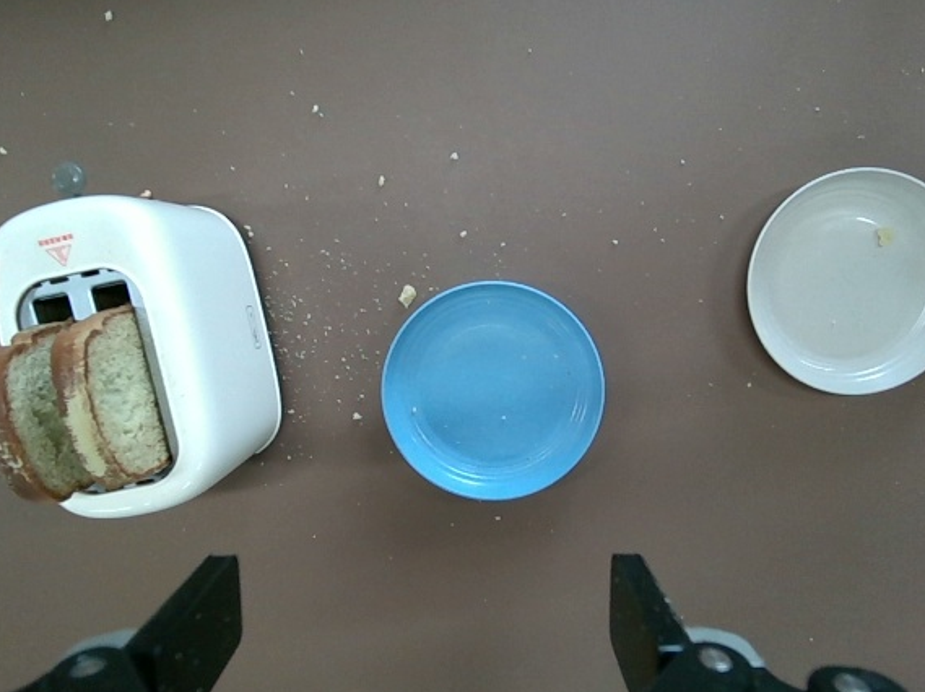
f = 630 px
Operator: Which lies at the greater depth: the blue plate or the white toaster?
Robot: blue plate
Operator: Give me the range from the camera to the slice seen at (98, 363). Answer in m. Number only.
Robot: 0.37
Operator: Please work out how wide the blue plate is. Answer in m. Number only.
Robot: 0.20
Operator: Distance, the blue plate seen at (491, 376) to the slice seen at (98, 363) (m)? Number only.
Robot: 0.32
